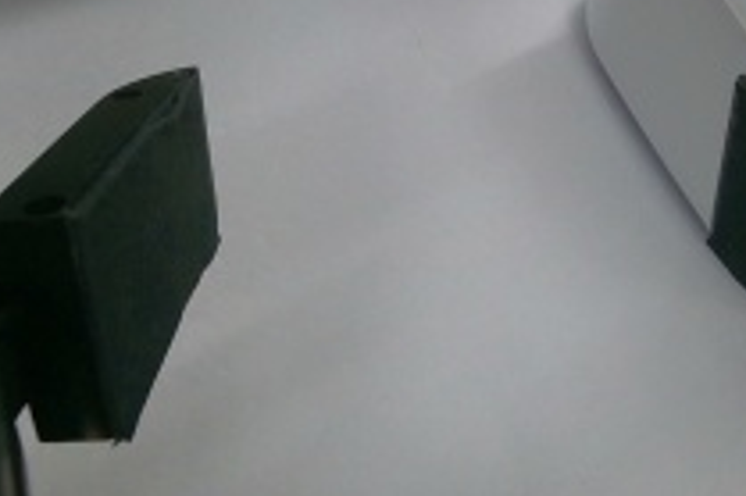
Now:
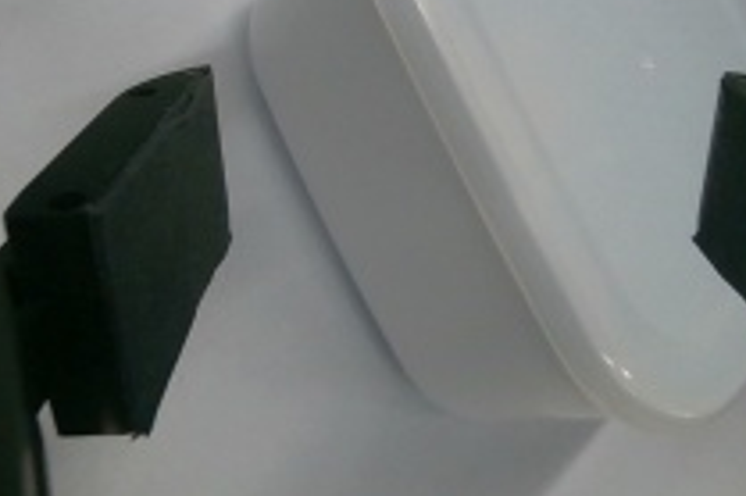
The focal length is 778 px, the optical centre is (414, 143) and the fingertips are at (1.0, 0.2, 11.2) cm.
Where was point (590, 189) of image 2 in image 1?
out of view
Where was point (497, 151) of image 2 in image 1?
out of view
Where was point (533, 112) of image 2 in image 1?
out of view
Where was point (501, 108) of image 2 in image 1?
out of view
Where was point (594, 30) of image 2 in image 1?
out of view
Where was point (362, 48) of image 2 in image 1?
[691, 9]
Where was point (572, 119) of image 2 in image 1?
out of view
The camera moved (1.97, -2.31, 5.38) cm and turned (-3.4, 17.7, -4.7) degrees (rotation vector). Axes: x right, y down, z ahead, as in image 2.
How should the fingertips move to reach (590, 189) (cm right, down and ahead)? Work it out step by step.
In image 1: out of view, so can't triangulate
Depth ~ 13.8 cm
Right of the camera = (x - centre x) * depth / focal length = (590 - 414) * 13.8 / 778 = 3.1 cm
Down from the camera = (y - centre y) * depth / focal length = (189 - 143) * 13.8 / 778 = 0.8 cm
From the fingertips = (right, down, depth) - fingertips = (3.1, 0.8, 13.8) - (1.0, 0.2, 11.2) = (2.1, 0.6, 2.6) cm
Is that point where the fingertips would close? no
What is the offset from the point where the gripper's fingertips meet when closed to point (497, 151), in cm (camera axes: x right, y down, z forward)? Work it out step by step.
In image 1: out of view, so can't triangulate
Depth ~ 12.8 cm
Right of the camera = (x - centre x) * depth / focal length = (497 - 414) * 12.8 / 778 = 1.4 cm
Down from the camera = (y - centre y) * depth / focal length = (151 - 143) * 12.8 / 778 = 0.1 cm
From the fingertips = (right, down, depth) - fingertips = (1.4, 0.1, 12.8) - (1.0, 0.2, 11.2) = (0.4, -0.1, 1.6) cm
Is that point where the fingertips would close? no
